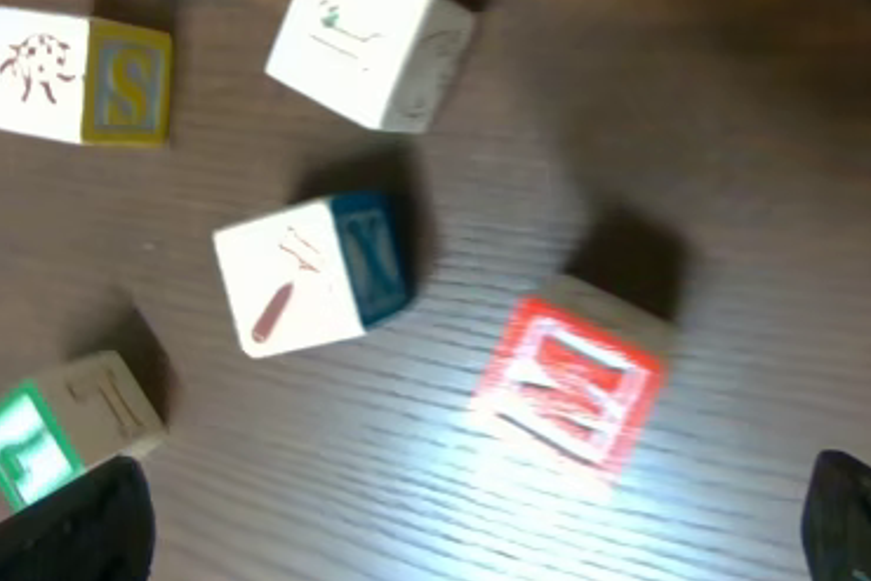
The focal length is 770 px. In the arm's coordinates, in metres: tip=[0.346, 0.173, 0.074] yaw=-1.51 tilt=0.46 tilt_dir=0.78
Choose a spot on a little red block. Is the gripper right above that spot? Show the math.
Little red block: pixel (570, 384)
Where the gripper would land: (556, 399)
Offset right in the image ≈ 0.002 m
Offset up in the image ≈ 0.003 m
Image right, in the arm's axes = (cos(yaw), sin(yaw)) = (cos(-1.51), sin(-1.51)) = (0.061, -0.998)
Image up, in the arm's axes = (-sin(yaw), cos(yaw)) = (0.998, 0.061)
Move = offset right × image right + offset up × image up = 0.002 × (0.061, -0.998) + 0.003 × (0.998, 0.061) = (0.003, -0.002) m
Goal = tip + move = (0.346, 0.173) + (0.003, -0.002) = (0.349, 0.171) m
Length of the move = √(0.003² + (-0.002)²) = 0.004 m
Lined up (within 0.02 m)? 0.004 < 0.02, so yes
